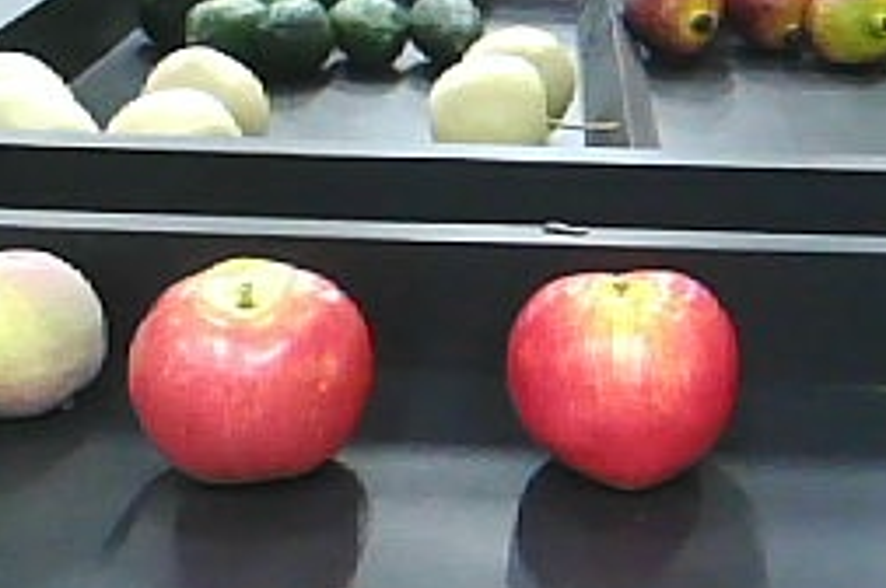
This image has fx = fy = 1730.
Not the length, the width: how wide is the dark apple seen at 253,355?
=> 0.098m
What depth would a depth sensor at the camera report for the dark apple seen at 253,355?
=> 0.693m
